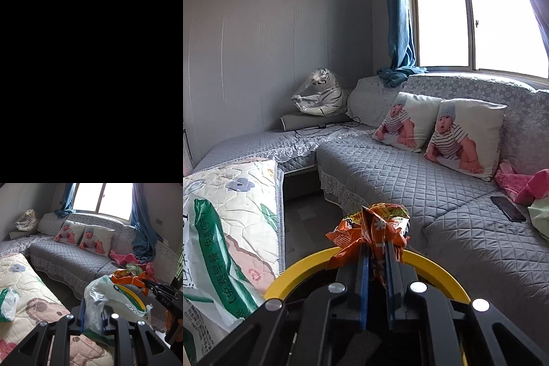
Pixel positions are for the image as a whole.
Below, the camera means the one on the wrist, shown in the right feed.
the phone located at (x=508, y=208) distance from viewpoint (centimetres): 54.5
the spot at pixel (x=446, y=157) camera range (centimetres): 90.0
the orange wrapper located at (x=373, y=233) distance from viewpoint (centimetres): 11.1
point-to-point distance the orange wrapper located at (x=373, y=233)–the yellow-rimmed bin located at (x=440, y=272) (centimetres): 19.6
